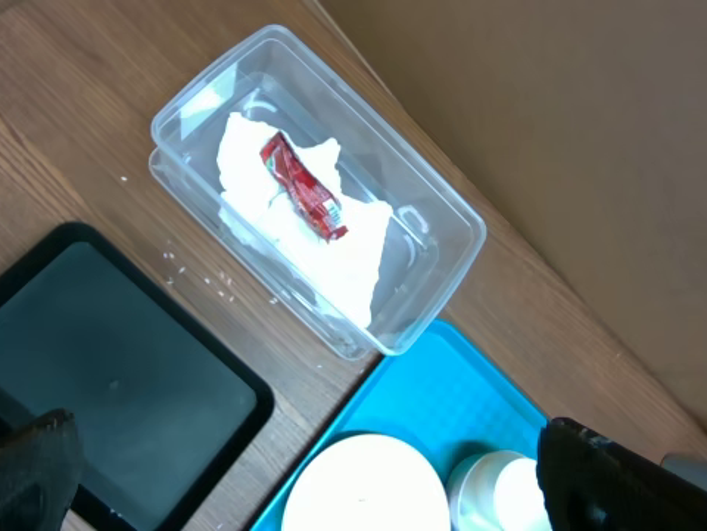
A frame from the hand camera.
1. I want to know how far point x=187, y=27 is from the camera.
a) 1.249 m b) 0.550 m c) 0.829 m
b
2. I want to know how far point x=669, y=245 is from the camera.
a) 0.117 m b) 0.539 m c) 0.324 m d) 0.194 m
b
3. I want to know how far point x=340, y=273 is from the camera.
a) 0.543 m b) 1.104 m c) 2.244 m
a
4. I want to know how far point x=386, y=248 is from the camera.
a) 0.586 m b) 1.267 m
a
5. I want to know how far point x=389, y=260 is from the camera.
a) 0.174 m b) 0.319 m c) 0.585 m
c
